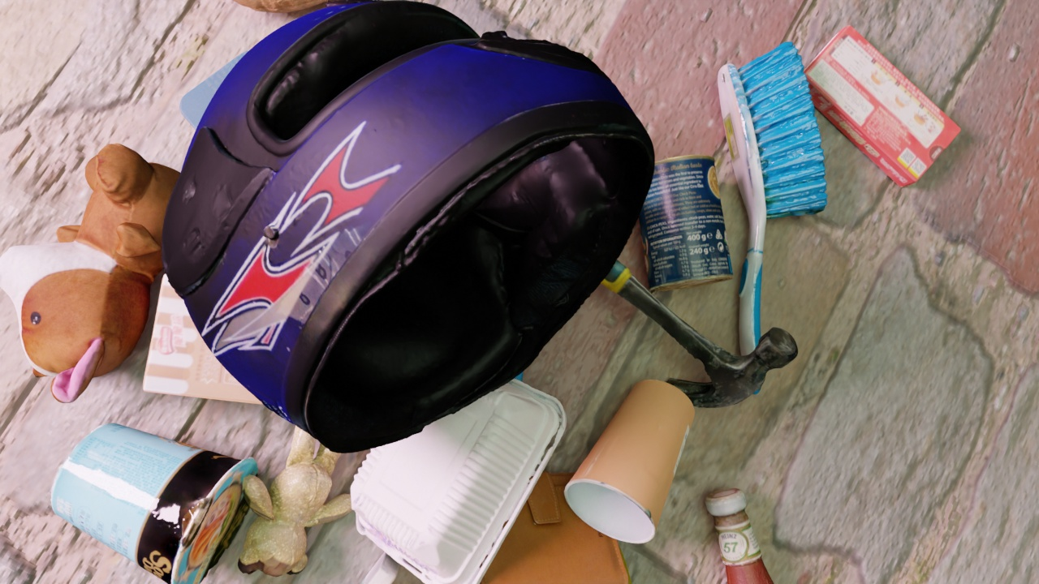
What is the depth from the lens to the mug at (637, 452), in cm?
62.4
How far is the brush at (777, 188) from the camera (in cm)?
69.4
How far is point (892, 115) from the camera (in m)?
0.717
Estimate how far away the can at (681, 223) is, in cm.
66.7
